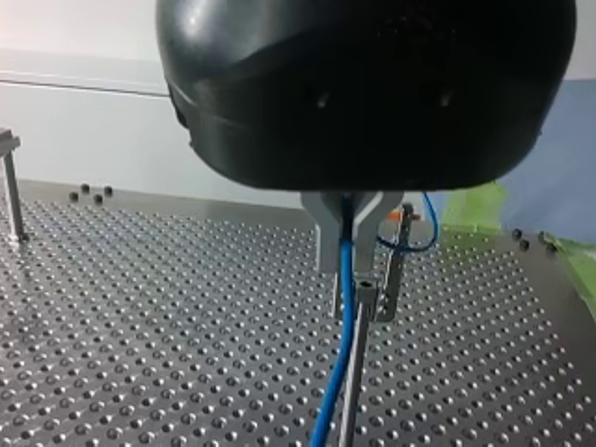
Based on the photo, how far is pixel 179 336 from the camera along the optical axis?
1.445ft

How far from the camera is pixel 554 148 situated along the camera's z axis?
0.906 m

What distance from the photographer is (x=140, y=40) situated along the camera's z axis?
134.9 cm

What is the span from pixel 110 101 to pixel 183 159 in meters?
0.179

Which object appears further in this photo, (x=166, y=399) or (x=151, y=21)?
(x=151, y=21)

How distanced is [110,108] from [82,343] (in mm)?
819

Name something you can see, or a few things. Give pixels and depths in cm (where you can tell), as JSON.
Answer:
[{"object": "clip", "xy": [365, 297], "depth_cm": 28.2}, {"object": "post", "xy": [351, 373]}]

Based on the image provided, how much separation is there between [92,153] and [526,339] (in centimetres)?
97.8

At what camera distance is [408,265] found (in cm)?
57.9

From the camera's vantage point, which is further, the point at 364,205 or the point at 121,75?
the point at 121,75

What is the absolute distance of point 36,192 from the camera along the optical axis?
69.0cm

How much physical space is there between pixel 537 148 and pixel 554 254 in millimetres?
337

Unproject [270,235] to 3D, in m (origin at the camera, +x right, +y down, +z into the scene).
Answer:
(-0.030, 0.013, 0.625)

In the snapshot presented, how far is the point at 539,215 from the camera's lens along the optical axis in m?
0.795

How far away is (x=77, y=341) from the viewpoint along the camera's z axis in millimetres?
426

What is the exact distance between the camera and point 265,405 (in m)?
0.375

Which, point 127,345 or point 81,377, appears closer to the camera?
point 81,377

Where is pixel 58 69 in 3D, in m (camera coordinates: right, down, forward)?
(-0.499, -0.320, 1.198)
